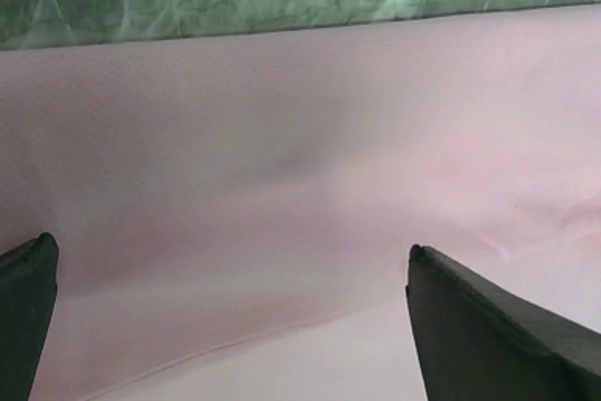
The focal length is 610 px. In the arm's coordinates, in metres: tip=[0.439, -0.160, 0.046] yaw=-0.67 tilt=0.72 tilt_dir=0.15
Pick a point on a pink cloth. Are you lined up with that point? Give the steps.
Pink cloth: at (234, 191)
Spot straight below the gripper: (179, 209)
Offset right in the picture ≈ 0.018 m
Offset up in the picture ≈ 0.003 m
Picture right, in the arm's axes = (cos(yaw), sin(yaw)) = (cos(-0.67), sin(-0.67)) = (0.784, -0.621)
Picture up, in the arm's axes = (-sin(yaw), cos(yaw)) = (0.621, 0.784)
Move = offset right × picture right + offset up × picture up = 0.018 × (0.784, -0.621) + 0.003 × (0.621, 0.784) = (0.016, -0.009) m
Goal = tip + move = (0.439, -0.160) + (0.016, -0.009) = (0.455, -0.169) m
Length of the move = √(0.016² + (-0.009)²) = 0.018 m
Lined up (within 0.02 m)? 0.018 < 0.02, so yes
